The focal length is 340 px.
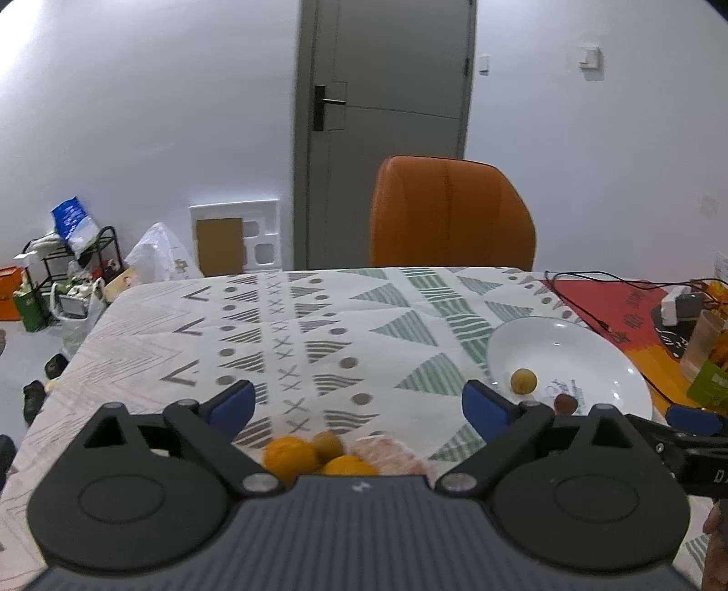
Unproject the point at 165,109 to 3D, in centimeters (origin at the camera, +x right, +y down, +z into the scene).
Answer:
(-94.3, -94.0, 123.1)

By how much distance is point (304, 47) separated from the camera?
122.6 cm

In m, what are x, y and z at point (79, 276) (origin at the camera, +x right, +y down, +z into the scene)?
(-1.428, -0.139, 1.276)

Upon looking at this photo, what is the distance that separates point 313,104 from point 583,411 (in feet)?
5.239

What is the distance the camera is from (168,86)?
1.173 m

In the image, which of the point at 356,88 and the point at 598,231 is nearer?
the point at 598,231

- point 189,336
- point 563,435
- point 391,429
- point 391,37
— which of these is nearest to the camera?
point 563,435

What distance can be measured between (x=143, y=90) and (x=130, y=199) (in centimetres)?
57.6

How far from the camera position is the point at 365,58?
4.309 ft

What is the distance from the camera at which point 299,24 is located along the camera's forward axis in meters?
1.156

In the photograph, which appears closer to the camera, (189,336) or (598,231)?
(189,336)

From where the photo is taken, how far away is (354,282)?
49.9 cm

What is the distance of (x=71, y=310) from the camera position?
1.180 meters

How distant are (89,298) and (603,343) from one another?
70.48 inches

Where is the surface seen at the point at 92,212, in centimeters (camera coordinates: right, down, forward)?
(-146.2, -49.5, 136.0)

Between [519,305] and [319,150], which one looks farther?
[319,150]

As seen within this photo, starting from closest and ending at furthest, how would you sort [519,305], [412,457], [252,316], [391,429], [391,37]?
[412,457] < [391,429] < [252,316] < [519,305] < [391,37]

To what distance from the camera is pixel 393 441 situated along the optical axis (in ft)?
0.827

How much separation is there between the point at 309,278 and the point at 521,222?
61.4cm

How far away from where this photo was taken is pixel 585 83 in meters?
0.765

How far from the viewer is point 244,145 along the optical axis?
142.9 cm

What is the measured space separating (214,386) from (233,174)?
4.809 ft

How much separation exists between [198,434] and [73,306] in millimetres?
1718
